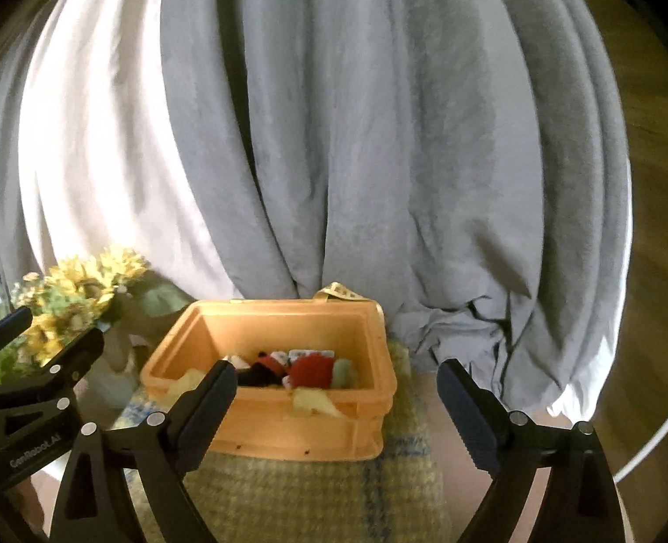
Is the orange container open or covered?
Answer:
The orange container is open at the top.
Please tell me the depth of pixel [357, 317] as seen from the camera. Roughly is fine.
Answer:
40 cm
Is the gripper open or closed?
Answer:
The gripper is open.
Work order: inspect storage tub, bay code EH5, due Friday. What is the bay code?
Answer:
The bay code is EH5.
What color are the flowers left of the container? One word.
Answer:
Yellow.
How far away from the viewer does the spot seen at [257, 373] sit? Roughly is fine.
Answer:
36 cm
